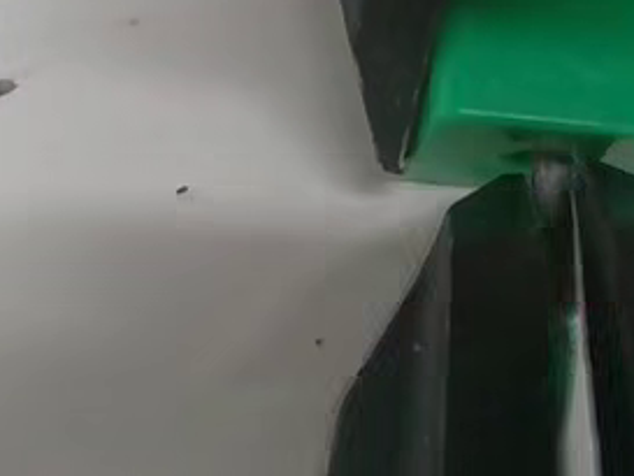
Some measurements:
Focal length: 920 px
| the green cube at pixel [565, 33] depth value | 8.0 cm |
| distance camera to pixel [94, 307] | 10.4 cm |
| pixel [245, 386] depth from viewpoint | 10.2 cm |
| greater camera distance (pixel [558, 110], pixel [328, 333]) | Pixel [328, 333] |
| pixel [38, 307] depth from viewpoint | 10.4 cm |
